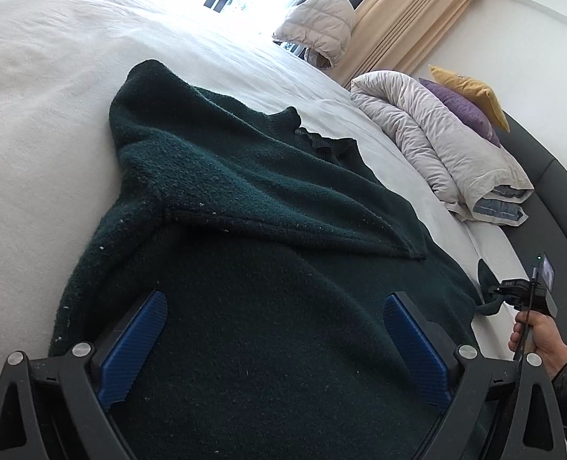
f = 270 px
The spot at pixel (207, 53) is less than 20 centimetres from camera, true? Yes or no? No.
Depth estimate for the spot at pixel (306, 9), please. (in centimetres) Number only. 153.3
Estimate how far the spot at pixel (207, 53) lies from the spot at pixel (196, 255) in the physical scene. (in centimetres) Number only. 41.2
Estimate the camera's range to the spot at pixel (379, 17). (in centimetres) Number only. 174.8
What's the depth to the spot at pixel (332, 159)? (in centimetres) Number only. 35.7
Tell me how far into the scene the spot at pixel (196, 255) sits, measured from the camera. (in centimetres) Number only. 14.1
